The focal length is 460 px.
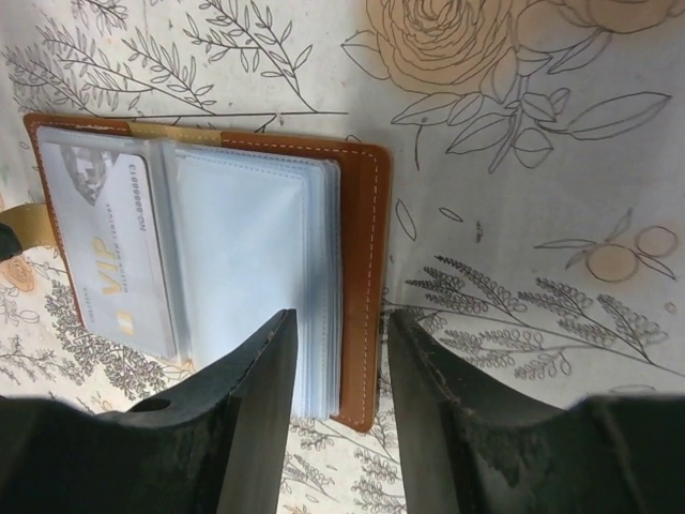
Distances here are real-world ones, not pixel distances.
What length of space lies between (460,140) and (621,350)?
0.072 metres

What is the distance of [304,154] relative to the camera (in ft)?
0.470

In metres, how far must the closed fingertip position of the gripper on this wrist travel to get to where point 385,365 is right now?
0.027

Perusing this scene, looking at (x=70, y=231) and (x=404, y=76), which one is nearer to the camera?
(x=404, y=76)

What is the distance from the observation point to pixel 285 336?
122 millimetres

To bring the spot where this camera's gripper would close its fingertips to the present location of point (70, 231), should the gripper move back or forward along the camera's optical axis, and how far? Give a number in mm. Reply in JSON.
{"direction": "forward", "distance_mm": 44}

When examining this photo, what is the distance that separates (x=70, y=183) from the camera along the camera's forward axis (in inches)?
7.07

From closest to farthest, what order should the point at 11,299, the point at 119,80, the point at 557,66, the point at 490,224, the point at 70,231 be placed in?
1. the point at 557,66
2. the point at 490,224
3. the point at 119,80
4. the point at 70,231
5. the point at 11,299

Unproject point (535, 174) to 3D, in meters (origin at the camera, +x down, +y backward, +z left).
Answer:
(-0.021, -0.118, -0.049)

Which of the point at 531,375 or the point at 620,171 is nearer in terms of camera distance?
the point at 620,171

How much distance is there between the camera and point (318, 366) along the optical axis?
162 mm

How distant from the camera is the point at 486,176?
123 millimetres

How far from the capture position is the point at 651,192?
10.8 centimetres

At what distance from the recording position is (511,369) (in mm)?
141

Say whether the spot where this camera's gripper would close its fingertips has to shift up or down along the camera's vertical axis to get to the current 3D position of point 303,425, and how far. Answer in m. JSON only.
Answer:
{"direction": "down", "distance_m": 0.051}

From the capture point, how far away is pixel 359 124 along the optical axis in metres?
0.133

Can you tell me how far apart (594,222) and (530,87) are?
3.7cm

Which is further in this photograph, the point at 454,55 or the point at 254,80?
the point at 254,80

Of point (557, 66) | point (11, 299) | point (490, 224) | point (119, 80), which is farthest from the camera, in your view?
point (11, 299)

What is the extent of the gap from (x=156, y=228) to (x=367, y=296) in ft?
0.263

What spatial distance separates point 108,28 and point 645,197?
174mm

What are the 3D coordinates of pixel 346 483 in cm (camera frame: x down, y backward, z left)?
(9.7, -19.6, -0.2)

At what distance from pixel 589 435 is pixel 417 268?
110 millimetres

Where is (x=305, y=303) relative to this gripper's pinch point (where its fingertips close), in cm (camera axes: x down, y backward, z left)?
(-0.5, -0.5, 1.2)

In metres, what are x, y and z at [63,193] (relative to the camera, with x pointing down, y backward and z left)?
(-0.025, -0.184, 0.111)

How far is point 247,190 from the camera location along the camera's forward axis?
14.7 centimetres

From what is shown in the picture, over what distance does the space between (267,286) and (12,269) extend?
181 millimetres
